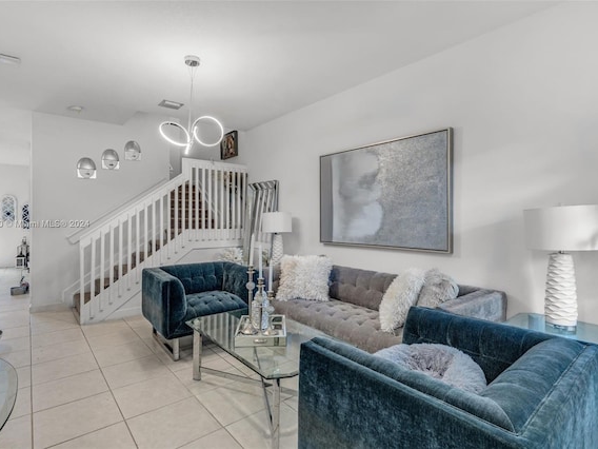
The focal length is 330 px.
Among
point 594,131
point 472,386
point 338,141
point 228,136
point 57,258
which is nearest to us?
point 472,386

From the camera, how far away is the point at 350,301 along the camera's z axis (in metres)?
3.32

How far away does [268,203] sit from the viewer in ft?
16.5

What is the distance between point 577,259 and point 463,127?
1304 millimetres

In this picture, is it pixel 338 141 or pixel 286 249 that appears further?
pixel 286 249

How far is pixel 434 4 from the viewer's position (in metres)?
2.35

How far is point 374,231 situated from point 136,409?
2.58 metres

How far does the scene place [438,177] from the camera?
9.63 feet

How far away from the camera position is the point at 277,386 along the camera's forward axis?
6.11 ft

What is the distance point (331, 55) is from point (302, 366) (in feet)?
8.93

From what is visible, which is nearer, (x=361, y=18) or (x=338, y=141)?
(x=361, y=18)

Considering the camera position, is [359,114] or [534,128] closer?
[534,128]

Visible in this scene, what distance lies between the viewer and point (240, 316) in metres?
2.81

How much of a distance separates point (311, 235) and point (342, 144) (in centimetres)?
123

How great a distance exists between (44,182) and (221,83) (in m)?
3.05

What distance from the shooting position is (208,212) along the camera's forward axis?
5121 millimetres

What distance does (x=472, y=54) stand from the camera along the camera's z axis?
279 centimetres

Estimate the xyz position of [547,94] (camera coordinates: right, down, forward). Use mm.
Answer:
(1790, -936, 2399)

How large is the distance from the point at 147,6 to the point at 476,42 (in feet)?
8.47

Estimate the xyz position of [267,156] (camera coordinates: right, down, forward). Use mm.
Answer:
(-489, -1062, 5115)

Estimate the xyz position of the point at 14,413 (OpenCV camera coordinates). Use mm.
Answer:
(-1899, 1260, 2140)

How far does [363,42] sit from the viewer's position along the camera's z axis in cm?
282

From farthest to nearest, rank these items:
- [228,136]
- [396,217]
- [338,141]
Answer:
1. [228,136]
2. [338,141]
3. [396,217]
